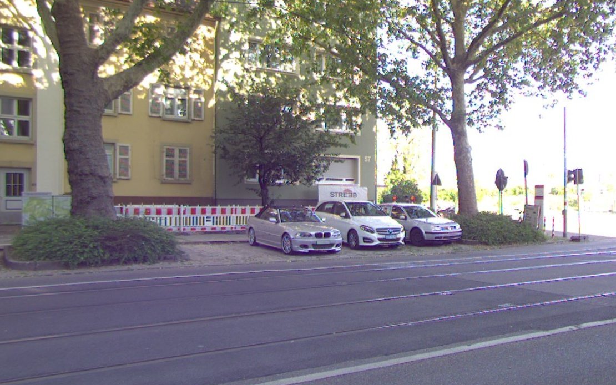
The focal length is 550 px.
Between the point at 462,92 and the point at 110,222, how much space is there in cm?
1811

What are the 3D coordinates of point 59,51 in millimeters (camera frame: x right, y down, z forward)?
(-6278, -3430, 14462)

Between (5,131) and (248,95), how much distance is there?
1058 centimetres

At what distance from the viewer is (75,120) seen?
47.5 ft

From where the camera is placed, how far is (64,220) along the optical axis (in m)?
14.0

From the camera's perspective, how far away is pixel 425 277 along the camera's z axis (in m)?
9.72

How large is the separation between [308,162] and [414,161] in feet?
139

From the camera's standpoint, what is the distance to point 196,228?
22.1m

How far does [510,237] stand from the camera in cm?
2003

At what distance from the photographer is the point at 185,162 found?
2790 cm

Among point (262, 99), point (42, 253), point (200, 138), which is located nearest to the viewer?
point (42, 253)

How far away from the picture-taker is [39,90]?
2466cm

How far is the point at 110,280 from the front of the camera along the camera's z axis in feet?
31.5

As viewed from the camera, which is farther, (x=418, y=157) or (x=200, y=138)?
(x=418, y=157)

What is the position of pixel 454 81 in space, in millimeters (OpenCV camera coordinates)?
(5422, -3915, 19808)

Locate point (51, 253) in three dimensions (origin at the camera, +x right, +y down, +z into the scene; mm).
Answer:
(-5776, 1331, 12874)

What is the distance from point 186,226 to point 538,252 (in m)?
13.1

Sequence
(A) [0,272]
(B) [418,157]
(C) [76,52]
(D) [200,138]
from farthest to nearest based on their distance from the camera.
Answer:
(B) [418,157] > (D) [200,138] > (C) [76,52] > (A) [0,272]

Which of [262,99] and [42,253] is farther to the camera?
[262,99]

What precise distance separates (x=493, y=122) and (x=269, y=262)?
1624cm

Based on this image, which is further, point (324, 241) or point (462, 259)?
point (324, 241)

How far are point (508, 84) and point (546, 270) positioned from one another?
16430 mm

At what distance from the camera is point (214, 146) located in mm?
28253
